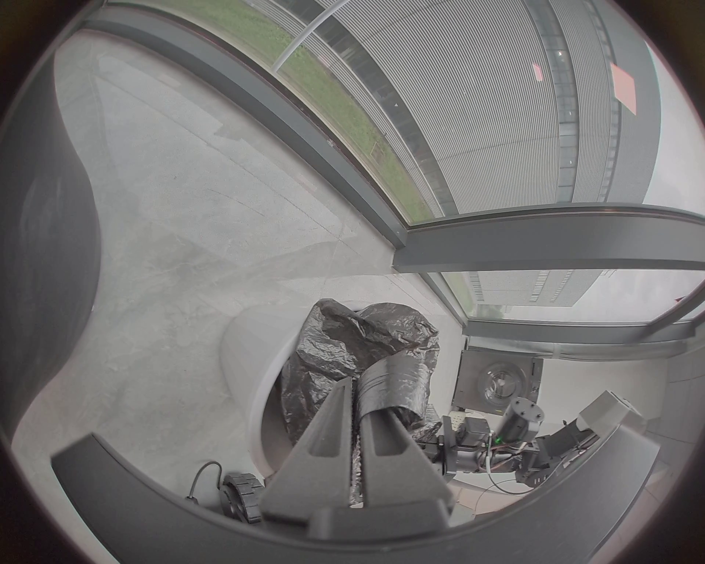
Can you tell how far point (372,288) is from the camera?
Roughly 0.566 metres
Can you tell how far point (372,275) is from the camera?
Roughly 0.562 metres
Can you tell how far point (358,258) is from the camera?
Roughly 0.515 metres
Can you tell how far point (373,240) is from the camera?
Roughly 0.559 metres
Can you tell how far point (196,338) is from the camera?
Roughly 0.248 metres
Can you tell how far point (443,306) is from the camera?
Roughly 1.074 metres
